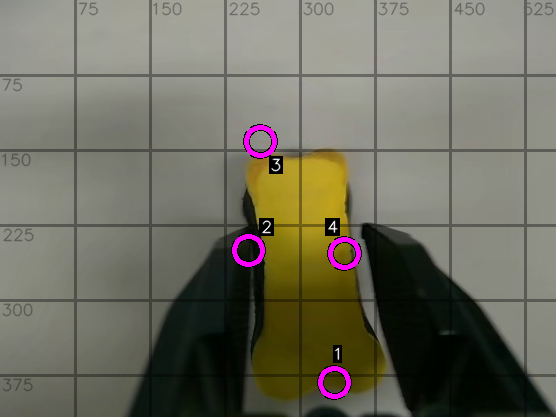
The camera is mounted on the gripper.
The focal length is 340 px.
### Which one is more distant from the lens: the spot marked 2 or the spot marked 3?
the spot marked 3

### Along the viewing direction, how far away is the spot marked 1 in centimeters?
approx. 9 centimeters

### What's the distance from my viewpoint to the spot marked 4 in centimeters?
approx. 10 centimeters

